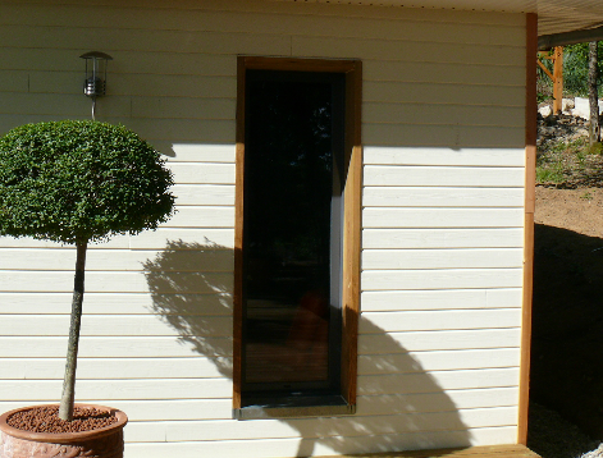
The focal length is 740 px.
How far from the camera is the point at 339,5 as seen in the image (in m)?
4.00

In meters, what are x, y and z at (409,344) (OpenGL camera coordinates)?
(0.60, -0.64, -4.18)

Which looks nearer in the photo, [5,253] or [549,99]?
[5,253]

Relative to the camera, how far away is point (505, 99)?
13.9 feet

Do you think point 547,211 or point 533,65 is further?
point 547,211

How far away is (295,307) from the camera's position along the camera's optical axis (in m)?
4.22

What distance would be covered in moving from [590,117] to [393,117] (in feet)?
36.2

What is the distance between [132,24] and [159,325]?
1584 mm

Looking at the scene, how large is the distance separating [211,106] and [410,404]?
1.98m

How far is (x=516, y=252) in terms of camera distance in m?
4.31

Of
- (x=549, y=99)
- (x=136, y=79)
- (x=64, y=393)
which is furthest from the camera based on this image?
(x=549, y=99)

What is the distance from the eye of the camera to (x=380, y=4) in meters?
4.01

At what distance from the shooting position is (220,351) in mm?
3958

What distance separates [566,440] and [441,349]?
1491 millimetres

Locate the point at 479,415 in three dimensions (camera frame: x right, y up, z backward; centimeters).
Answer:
(101, -106, -432)

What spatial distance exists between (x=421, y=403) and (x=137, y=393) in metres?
1.57

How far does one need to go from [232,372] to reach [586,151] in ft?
37.2

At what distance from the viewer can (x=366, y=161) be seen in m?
4.07

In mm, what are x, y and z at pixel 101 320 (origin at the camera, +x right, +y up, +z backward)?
(-1041, -477, -3835)

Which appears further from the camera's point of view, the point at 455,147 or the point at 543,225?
the point at 543,225

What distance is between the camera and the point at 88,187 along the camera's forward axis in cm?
287

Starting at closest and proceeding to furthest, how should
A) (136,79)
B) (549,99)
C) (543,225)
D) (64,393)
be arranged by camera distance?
(64,393)
(136,79)
(543,225)
(549,99)

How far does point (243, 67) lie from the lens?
391 centimetres
